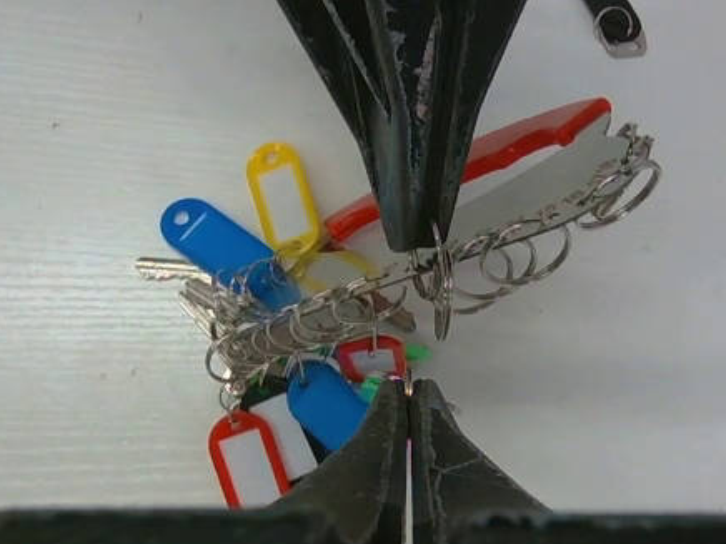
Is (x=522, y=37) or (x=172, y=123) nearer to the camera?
(x=172, y=123)

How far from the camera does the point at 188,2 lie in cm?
28.5

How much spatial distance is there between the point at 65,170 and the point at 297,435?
0.432 feet

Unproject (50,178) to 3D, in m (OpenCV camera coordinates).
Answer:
(-0.115, -0.034, 0.253)

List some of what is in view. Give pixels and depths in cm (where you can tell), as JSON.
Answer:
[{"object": "small black fob", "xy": [606, 4], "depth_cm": 31.5}, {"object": "red strap", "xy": [537, 138], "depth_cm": 18.7}, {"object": "keyring", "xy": [305, 325]}]

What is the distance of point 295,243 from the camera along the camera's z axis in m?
0.26

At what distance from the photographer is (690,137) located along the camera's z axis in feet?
1.00

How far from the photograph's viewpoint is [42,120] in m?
0.26

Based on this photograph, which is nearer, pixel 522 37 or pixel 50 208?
pixel 50 208

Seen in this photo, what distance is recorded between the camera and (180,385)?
0.24 m

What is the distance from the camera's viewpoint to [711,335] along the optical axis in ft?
0.90

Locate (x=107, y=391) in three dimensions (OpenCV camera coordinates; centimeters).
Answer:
(-8.9, 4.2, 23.2)

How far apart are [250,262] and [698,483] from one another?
0.20 meters

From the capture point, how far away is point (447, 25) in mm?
122

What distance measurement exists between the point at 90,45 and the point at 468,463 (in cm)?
24.7

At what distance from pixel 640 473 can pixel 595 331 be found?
6.1 centimetres

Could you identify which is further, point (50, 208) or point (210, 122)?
point (210, 122)

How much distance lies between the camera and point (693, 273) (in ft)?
0.93
